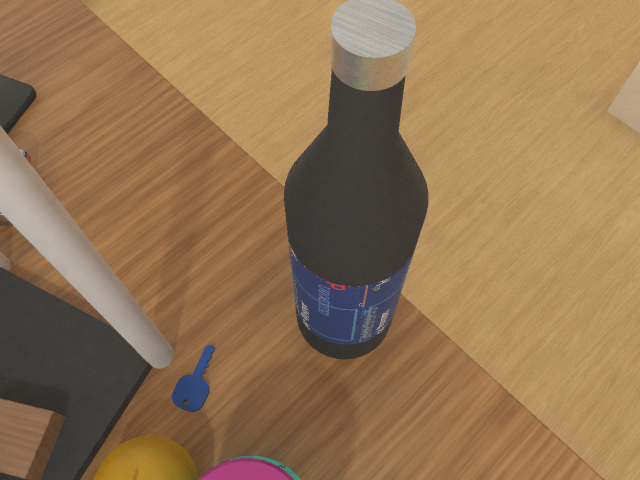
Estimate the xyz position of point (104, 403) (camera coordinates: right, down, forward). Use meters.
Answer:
(-0.157, 0.119, 0.438)

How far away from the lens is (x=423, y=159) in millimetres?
1475

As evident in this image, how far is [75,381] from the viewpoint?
44.5cm

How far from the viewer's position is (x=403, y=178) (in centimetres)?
27.9

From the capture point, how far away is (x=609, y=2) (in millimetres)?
1713

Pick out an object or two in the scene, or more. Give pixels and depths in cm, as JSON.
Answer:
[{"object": "key", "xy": [194, 385], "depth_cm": 45.2}]

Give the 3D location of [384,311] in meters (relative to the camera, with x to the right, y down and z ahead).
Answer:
(0.042, 0.046, 0.389)

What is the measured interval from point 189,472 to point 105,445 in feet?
0.285

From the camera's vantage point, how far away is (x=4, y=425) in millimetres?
408

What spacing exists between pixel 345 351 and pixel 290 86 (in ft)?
4.056

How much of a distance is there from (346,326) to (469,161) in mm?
1162

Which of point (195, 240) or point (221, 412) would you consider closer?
point (221, 412)

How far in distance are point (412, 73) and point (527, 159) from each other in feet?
1.246

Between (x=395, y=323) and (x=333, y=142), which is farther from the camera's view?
(x=395, y=323)

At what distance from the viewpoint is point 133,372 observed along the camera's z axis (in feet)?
1.469

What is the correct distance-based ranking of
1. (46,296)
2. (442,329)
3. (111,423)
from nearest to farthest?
(111,423), (46,296), (442,329)

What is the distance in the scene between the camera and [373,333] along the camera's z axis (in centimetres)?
42.1

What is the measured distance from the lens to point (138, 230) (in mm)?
515
